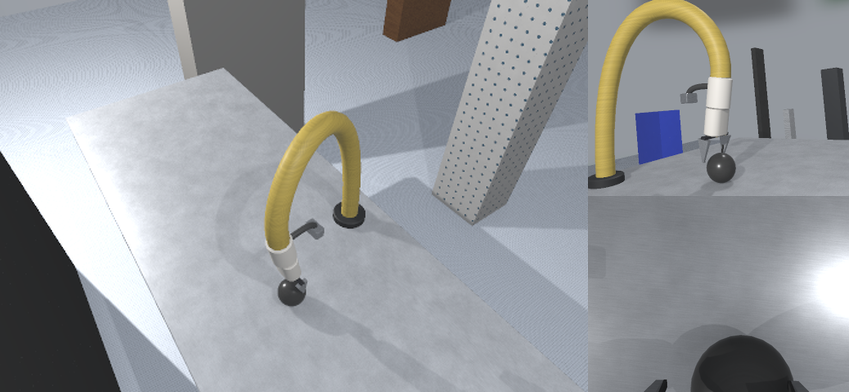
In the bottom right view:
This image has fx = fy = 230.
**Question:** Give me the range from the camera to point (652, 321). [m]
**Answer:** Approximately 0.188 m.

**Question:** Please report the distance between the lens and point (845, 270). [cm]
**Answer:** 17.7 cm or so.

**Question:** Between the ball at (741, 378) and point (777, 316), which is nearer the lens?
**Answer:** The ball at (741, 378).

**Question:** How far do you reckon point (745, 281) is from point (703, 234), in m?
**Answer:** approx 0.050 m

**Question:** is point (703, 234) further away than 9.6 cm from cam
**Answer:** Yes.

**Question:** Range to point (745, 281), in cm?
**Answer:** The camera is 18.2 cm from point (745, 281).

